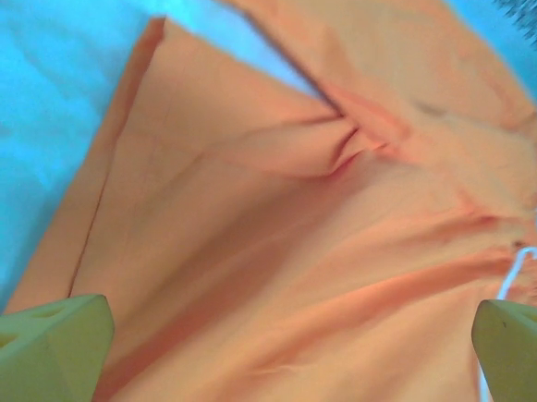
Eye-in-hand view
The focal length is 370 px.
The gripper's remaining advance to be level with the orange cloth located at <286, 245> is 126 mm.
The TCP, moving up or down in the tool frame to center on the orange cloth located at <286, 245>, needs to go 69 mm down.
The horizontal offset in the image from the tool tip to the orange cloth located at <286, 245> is 4 mm to the left.
